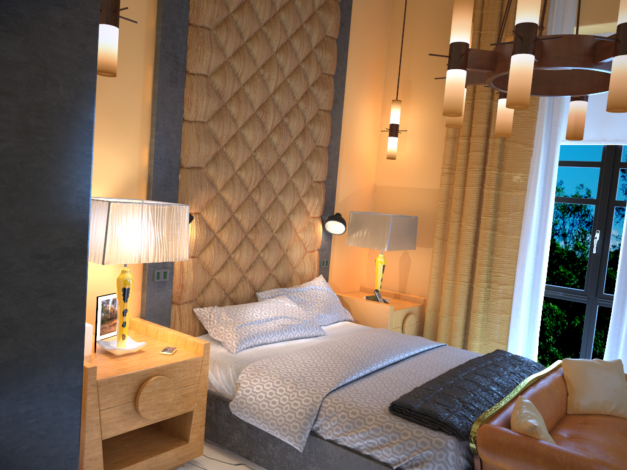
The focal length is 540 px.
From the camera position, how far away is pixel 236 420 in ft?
9.99

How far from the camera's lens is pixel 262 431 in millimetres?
2922

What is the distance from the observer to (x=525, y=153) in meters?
4.30

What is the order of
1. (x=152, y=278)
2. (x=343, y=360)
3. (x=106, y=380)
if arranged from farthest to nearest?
(x=152, y=278)
(x=343, y=360)
(x=106, y=380)

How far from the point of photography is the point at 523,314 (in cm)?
435

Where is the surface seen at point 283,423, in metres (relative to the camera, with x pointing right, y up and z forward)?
(-0.15, -0.89, 2.74)

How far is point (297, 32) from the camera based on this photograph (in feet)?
13.4

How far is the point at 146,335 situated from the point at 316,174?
197cm

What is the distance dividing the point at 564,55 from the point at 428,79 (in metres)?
2.83

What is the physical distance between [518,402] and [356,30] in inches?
139

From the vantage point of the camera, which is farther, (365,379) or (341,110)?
(341,110)

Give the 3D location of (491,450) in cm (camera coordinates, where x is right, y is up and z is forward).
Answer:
(74, -85, 227)

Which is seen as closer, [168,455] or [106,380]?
[106,380]

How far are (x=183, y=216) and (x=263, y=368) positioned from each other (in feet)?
3.14

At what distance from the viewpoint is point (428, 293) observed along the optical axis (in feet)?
15.7

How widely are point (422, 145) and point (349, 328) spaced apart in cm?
191

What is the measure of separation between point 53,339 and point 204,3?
246 centimetres

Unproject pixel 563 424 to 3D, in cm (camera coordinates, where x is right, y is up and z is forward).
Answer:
(138, -98, 299)

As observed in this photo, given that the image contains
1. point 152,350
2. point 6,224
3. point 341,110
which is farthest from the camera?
point 341,110

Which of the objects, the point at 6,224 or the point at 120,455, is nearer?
the point at 6,224

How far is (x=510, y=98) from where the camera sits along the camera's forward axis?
7.03ft

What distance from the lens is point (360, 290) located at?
5.36 meters

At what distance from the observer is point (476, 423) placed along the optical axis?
2.38 metres
